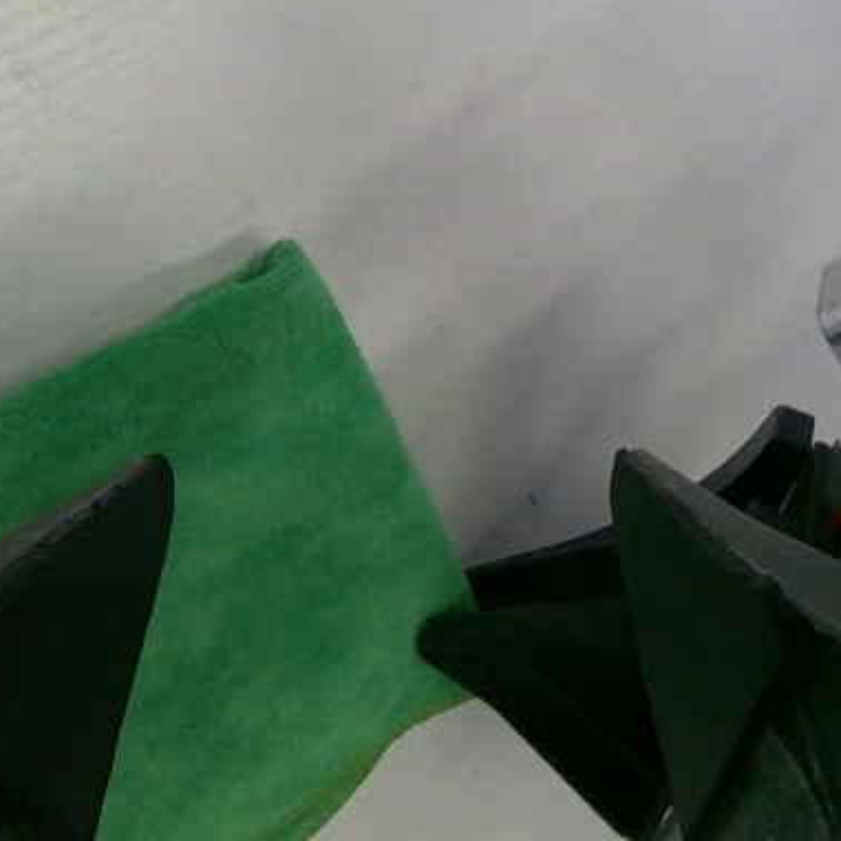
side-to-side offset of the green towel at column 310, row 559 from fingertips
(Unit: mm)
Left 28 mm
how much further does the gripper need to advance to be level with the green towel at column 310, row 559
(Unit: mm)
Approximately 29 mm
